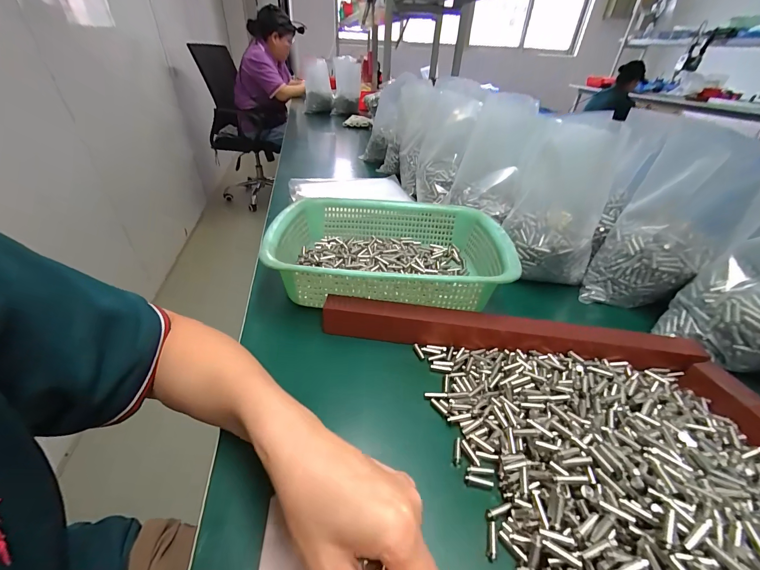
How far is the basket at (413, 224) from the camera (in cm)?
44.4
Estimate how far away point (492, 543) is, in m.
0.21
